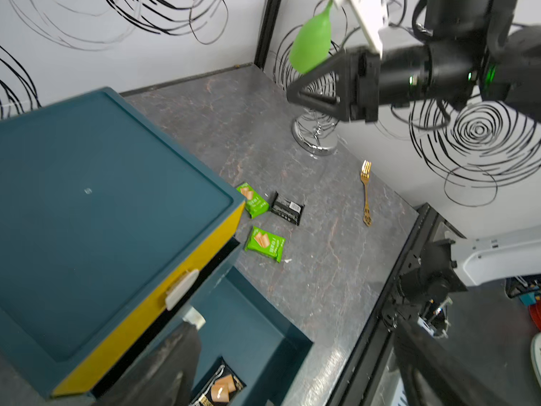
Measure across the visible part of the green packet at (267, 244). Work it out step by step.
True size ~ 7.1 cm
Edge pixels: (248, 237), (282, 250)
Size in pixels = sqrt((282 - 248)**2 + (250 - 237)**2) = 36 px
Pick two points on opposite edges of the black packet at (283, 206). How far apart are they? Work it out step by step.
True size ~ 7.1 cm
Edge pixels: (272, 201), (301, 215)
Size in pixels = sqrt((301 - 272)**2 + (215 - 201)**2) = 32 px
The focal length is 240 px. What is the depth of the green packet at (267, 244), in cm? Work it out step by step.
Depth = focal length * true size / size in pixels = 240 * 7.1 / 36 = 47.3 cm
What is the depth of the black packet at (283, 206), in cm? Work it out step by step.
Depth = focal length * true size / size in pixels = 240 * 7.1 / 32 = 53.2 cm
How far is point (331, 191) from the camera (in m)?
0.64
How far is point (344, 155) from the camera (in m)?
0.74
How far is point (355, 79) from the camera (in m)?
0.26
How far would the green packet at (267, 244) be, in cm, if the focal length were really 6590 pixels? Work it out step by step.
Depth = focal length * true size / size in pixels = 6590 * 7.1 / 36 = 1299.7 cm
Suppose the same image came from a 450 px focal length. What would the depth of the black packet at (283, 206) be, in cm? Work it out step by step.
Depth = focal length * true size / size in pixels = 450 * 7.1 / 32 = 99.8 cm
